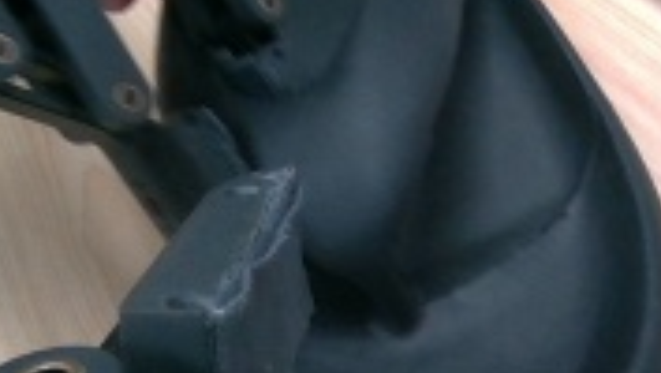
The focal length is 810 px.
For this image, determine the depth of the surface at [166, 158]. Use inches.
Approx. 6.3 inches.

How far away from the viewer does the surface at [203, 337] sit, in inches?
Approx. 2.8 inches.

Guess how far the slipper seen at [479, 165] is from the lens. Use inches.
Approx. 7.6 inches.

